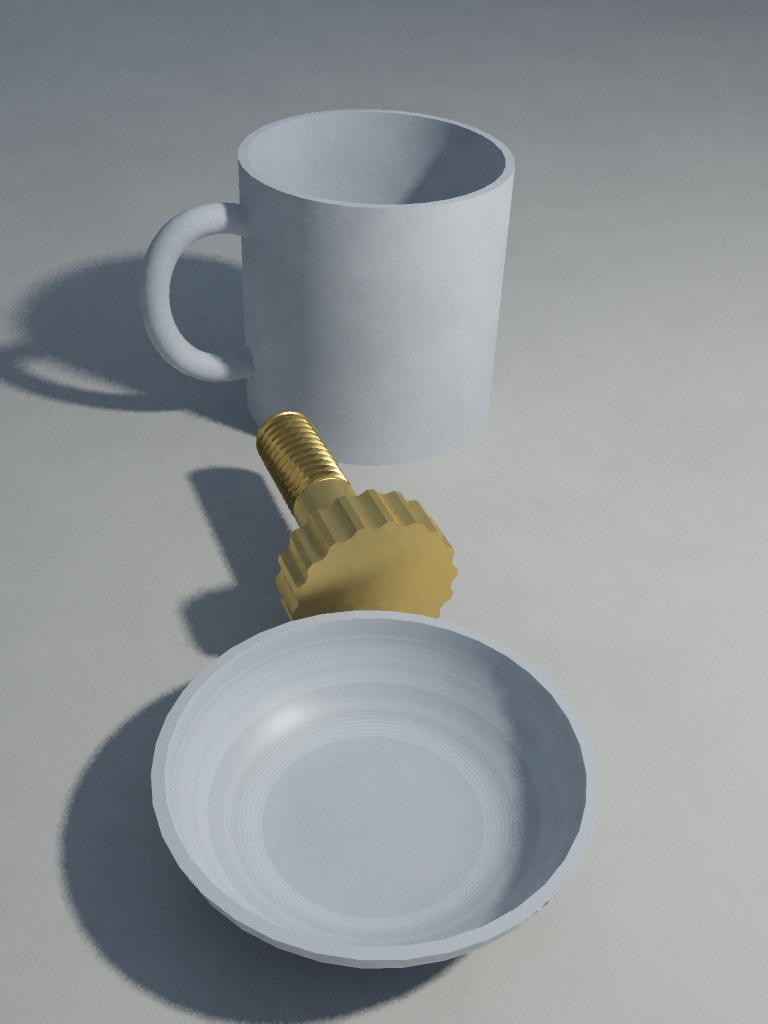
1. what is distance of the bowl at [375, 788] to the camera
11.3 inches
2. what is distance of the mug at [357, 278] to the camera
14.3 inches
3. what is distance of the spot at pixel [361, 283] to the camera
14.4 inches
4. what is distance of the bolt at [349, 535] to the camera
11.8 inches
